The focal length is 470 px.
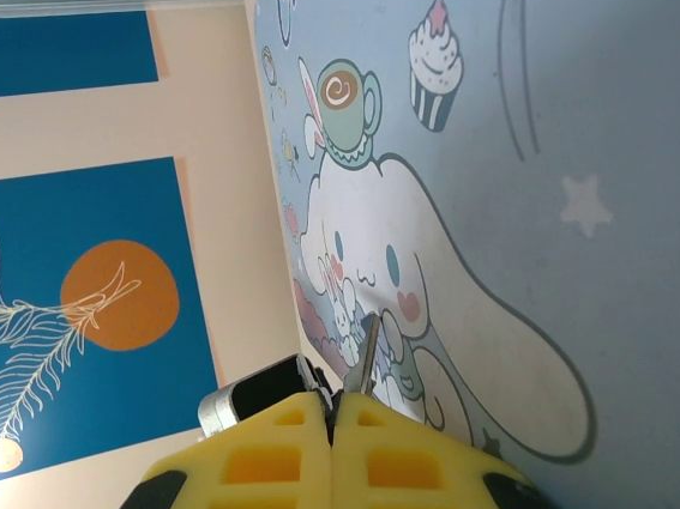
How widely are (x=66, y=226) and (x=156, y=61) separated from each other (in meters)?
0.269

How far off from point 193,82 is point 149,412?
0.499 meters

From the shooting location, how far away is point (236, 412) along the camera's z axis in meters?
0.163

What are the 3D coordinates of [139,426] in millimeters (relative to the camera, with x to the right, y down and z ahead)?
(-302, 261, 701)

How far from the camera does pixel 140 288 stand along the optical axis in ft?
2.247

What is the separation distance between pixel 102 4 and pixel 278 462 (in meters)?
0.747

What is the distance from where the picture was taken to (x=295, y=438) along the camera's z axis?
0.072 meters

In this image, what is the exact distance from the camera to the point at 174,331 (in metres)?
0.703

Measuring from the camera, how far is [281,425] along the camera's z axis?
77mm

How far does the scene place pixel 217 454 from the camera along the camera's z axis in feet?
0.223

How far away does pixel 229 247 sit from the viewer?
0.714m

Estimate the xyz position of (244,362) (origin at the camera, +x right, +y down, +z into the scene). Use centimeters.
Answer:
(-15.0, 16.9, 73.5)

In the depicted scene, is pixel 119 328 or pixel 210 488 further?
pixel 119 328

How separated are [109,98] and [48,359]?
383 mm

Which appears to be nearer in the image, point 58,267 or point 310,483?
point 310,483

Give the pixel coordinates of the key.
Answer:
(368,343)

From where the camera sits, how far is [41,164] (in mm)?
635
